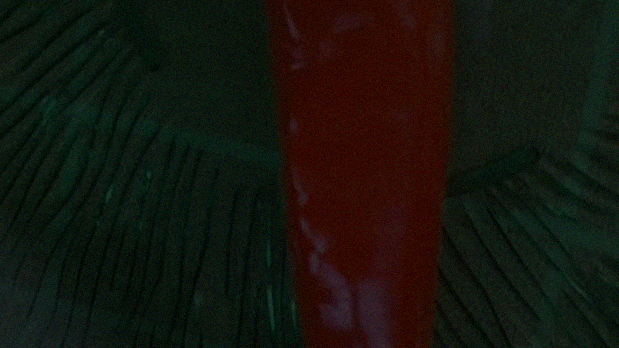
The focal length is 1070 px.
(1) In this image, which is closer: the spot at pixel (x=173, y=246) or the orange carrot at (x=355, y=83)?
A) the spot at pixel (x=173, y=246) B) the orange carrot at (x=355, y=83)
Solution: B)
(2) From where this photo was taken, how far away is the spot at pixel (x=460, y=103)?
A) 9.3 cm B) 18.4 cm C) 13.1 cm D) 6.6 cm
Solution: B)
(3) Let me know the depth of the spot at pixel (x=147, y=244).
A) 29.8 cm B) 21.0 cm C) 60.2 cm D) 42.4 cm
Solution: B)
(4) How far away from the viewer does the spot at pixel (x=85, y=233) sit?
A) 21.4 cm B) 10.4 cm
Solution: A)
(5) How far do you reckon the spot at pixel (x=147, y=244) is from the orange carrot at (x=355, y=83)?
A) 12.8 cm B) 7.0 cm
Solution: B)
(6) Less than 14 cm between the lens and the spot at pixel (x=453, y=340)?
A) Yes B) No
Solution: B)
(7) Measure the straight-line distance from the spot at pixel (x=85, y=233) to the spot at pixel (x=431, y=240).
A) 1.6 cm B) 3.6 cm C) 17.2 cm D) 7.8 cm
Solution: D)
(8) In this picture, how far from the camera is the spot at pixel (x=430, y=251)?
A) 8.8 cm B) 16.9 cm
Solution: B)
